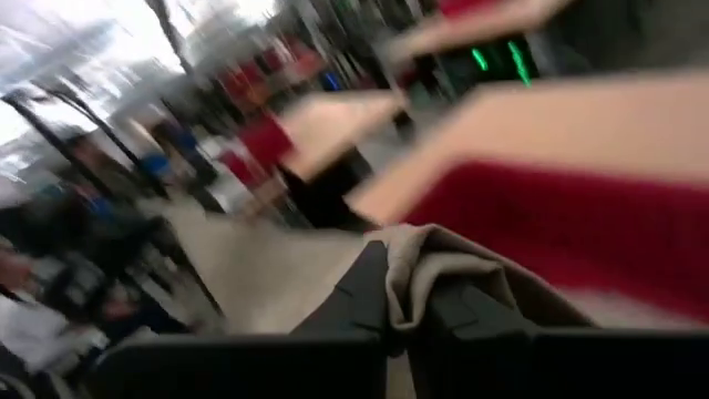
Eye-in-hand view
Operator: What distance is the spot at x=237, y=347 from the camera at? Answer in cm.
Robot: 3.5 cm
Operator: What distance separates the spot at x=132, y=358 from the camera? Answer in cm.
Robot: 3.5 cm
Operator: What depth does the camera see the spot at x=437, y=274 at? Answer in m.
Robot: 0.078 m
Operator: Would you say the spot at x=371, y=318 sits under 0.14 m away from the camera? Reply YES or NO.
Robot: YES
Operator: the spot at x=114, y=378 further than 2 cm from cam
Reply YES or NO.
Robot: YES
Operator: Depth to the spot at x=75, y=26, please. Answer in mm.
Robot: 3423 mm
